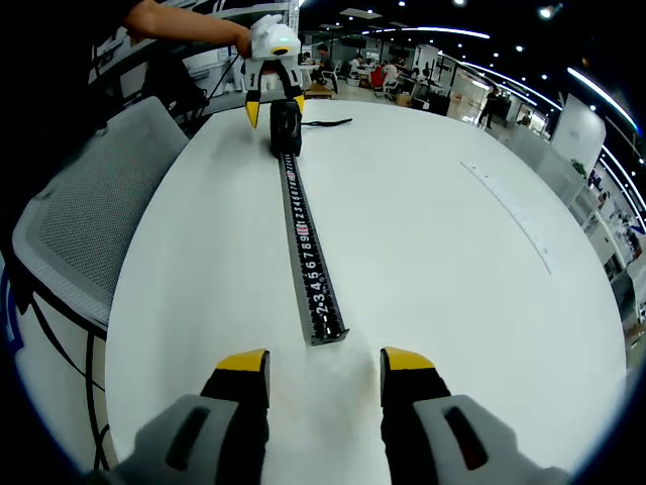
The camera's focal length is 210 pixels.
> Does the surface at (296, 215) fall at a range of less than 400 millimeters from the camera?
yes
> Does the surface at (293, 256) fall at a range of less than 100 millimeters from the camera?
no
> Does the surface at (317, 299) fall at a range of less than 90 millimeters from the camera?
no
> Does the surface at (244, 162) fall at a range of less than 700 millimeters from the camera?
yes
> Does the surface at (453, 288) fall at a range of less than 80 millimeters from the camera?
no
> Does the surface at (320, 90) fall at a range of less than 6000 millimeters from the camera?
yes
